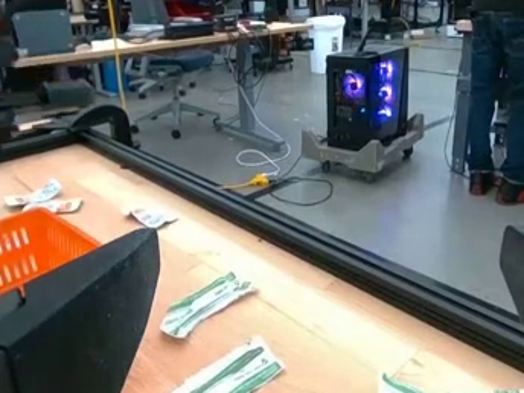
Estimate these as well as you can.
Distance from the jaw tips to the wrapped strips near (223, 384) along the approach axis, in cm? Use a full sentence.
The remaining forward travel before the fingers are even with the wrapped strips near (223, 384) is 13.7 cm.
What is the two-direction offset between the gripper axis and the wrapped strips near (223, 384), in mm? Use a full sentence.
To line the gripper up with the wrapped strips near (223, 384) in its own frame, it should move 45 mm to the left and 178 mm down.
